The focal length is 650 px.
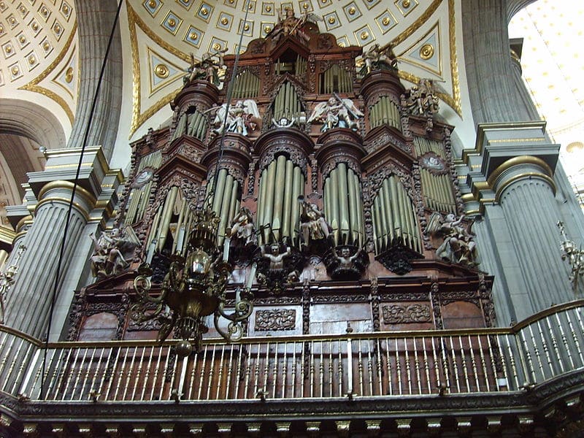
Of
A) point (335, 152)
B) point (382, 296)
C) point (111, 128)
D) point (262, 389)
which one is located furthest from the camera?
point (111, 128)

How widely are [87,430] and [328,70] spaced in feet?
31.3

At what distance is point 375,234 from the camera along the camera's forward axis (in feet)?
33.7

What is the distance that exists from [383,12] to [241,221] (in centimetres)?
762

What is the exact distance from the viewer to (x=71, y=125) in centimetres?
1387

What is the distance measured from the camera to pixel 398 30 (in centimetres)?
1512

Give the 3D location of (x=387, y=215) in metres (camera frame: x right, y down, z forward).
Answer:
(1.51, -0.05, 10.34)

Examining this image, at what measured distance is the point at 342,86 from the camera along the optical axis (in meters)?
13.9

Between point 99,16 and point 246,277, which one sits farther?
point 99,16

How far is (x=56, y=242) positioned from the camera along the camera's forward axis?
1060 centimetres

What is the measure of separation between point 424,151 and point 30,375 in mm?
7658

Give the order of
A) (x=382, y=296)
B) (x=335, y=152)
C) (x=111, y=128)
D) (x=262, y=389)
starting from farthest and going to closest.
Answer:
(x=111, y=128) > (x=335, y=152) > (x=382, y=296) > (x=262, y=389)

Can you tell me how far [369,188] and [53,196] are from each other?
551 centimetres

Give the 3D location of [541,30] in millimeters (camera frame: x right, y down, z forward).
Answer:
(6892, -5217, 17984)

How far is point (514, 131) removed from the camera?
11.2 meters

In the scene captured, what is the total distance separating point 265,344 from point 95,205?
16.8 ft

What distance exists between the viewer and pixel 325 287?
9680 mm

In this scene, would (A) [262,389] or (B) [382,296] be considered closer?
(A) [262,389]

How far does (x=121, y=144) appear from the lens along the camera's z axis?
45.0 feet

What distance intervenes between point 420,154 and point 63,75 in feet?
27.1

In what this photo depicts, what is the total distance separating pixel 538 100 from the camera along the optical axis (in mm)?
17938

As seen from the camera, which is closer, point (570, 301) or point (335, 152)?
point (570, 301)

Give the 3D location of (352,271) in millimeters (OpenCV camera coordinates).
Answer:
(897, 777, 9688)
